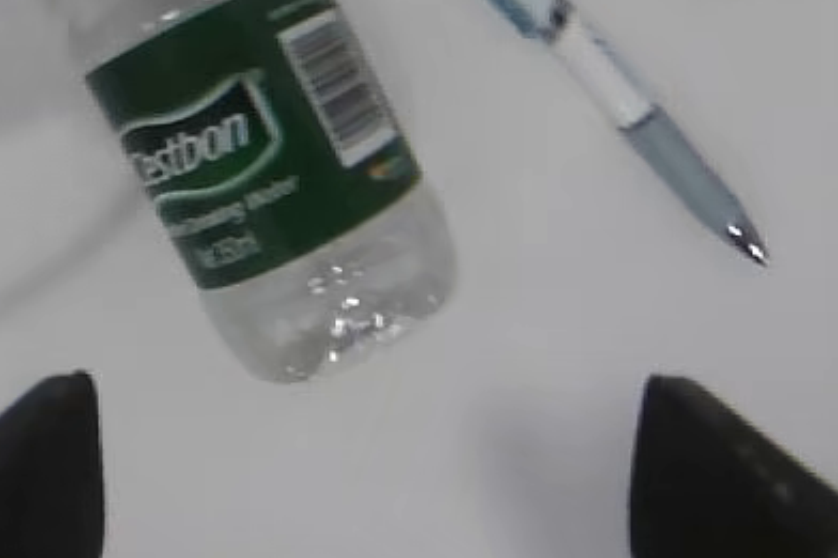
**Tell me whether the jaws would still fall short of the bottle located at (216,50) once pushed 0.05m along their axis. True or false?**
True.

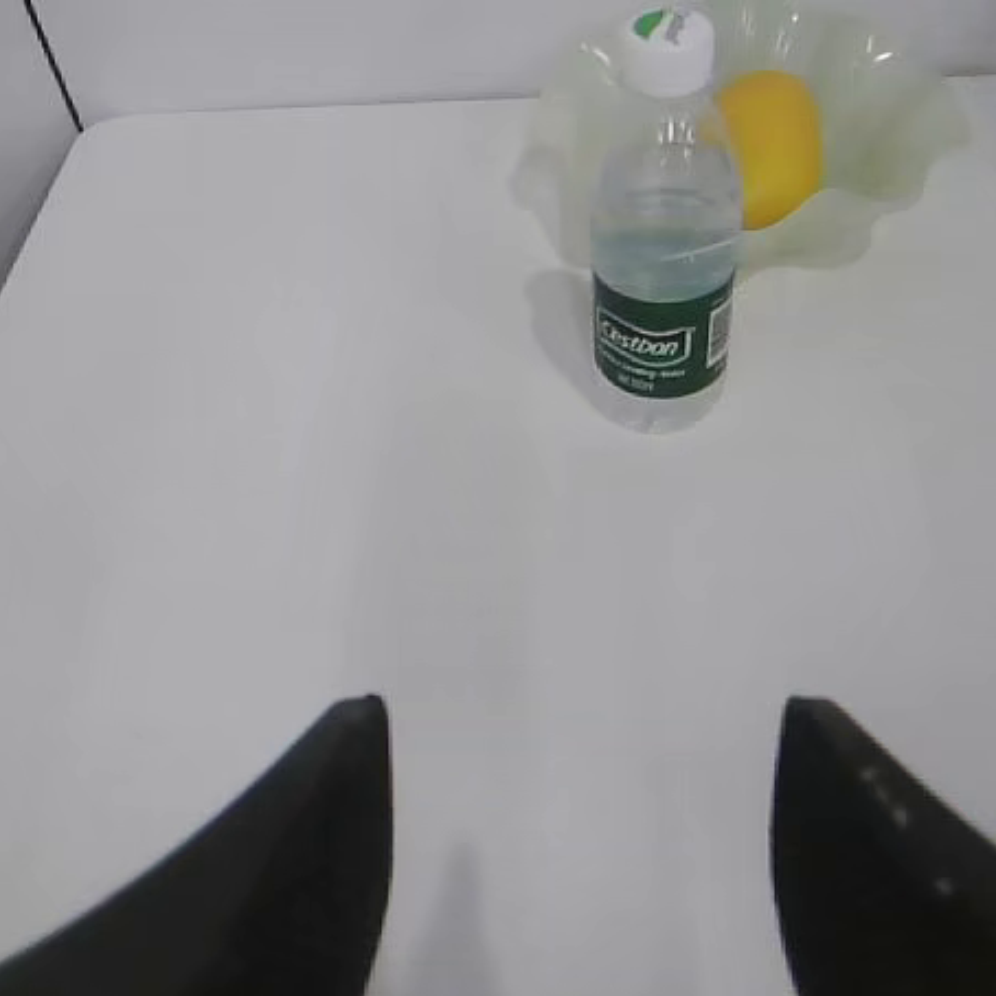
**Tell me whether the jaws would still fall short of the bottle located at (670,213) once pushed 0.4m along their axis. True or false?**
False.

